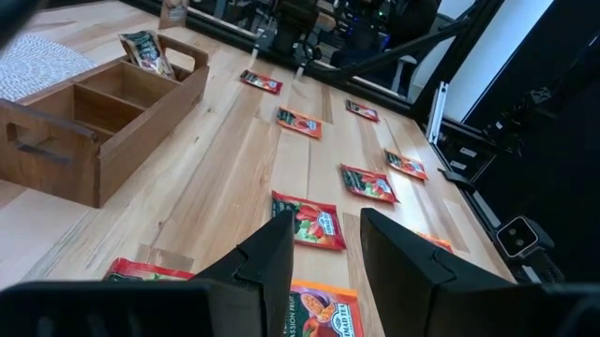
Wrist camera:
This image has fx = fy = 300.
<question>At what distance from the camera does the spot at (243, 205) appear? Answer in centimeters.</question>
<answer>29.5 cm</answer>
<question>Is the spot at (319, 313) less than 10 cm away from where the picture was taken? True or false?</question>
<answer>false</answer>
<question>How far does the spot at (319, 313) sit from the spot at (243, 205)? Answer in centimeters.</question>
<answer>12.1 cm</answer>
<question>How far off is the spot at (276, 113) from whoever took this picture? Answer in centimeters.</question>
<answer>48.3 cm</answer>
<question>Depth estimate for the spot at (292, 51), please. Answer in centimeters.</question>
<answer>69.0 cm</answer>
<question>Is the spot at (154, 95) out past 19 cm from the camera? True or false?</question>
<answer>true</answer>
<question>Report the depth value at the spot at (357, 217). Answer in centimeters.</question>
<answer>35.0 cm</answer>
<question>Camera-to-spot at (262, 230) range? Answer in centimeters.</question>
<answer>8.7 cm</answer>
